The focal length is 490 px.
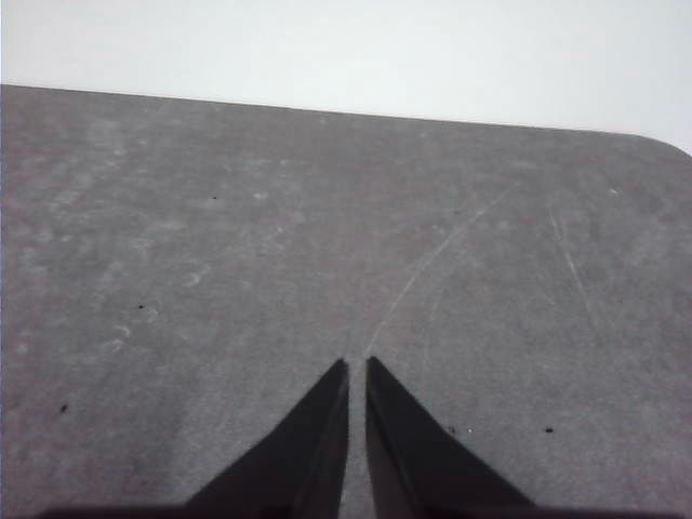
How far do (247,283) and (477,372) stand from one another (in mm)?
165

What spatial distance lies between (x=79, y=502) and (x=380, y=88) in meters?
0.579

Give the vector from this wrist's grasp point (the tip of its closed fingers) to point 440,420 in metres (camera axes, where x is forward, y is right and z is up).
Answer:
(0.137, 0.045, -0.057)

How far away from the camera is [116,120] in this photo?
581 mm

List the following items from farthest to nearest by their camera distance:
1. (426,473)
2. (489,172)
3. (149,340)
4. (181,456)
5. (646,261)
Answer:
(489,172) > (646,261) > (149,340) > (181,456) > (426,473)

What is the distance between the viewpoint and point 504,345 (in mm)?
314

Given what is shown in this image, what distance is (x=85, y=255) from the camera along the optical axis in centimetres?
35.2

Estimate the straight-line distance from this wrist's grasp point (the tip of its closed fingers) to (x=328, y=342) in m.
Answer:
0.181

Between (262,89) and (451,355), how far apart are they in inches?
19.35

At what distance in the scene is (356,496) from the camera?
22.1cm

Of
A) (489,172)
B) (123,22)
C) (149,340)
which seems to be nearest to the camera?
(149,340)

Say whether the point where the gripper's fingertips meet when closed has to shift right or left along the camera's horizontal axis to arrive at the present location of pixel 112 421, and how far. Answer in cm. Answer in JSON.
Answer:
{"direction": "left", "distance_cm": 12.0}

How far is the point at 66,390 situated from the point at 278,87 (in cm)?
50.2

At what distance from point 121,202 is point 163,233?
0.216 feet

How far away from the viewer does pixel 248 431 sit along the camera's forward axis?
24.4 cm

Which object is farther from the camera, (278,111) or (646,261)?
(278,111)

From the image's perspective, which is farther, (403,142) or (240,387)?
(403,142)

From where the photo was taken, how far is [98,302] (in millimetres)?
313

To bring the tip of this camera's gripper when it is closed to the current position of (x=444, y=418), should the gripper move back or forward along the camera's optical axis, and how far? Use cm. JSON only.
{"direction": "forward", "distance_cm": 13.8}

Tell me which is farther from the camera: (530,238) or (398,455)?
(530,238)

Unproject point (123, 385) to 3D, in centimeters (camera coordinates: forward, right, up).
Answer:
(26.0, -12.3, -6.8)

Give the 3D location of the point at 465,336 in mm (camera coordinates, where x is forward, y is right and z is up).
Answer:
(317, 72, -51)

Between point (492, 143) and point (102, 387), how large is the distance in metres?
0.538

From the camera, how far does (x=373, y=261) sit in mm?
381

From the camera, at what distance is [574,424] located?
0.267m

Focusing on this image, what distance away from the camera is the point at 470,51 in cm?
62.9

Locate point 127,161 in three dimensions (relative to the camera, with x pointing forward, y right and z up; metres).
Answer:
(0.491, -0.228, 0.097)
